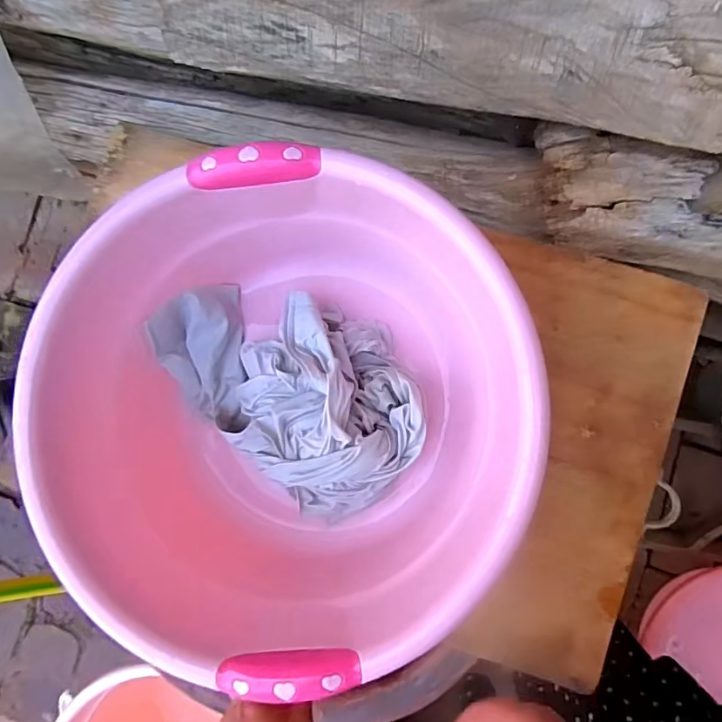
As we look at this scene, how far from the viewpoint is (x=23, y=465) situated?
40.1 cm

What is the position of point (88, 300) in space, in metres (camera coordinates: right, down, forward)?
(-0.219, -0.050, 0.430)

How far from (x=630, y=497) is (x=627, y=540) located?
42mm

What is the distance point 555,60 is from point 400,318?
0.856 ft

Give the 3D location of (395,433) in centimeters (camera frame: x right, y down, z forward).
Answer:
(3.3, 6.5, 46.5)

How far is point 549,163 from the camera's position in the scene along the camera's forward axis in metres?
0.48

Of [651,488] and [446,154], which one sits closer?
[651,488]

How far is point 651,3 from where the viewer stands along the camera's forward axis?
33.7 cm

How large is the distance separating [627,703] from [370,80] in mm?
697

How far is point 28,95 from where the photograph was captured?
60.6 centimetres

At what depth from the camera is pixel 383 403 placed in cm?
46.8

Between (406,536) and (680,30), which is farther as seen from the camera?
(406,536)

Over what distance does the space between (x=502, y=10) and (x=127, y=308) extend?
39.1 centimetres

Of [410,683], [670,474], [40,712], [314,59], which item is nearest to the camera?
[314,59]

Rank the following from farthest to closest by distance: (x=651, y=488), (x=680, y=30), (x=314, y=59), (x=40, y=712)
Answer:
1. (x=40, y=712)
2. (x=651, y=488)
3. (x=314, y=59)
4. (x=680, y=30)

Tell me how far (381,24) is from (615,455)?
44.2cm

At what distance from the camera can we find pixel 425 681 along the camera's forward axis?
540 mm

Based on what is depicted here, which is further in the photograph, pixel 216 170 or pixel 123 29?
pixel 123 29

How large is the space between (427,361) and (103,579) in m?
0.33

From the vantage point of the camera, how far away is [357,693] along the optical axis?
547mm

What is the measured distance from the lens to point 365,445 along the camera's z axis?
0.45m

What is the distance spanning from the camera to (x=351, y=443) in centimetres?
44.8

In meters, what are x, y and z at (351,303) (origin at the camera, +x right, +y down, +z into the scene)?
(-0.008, -0.061, 0.534)
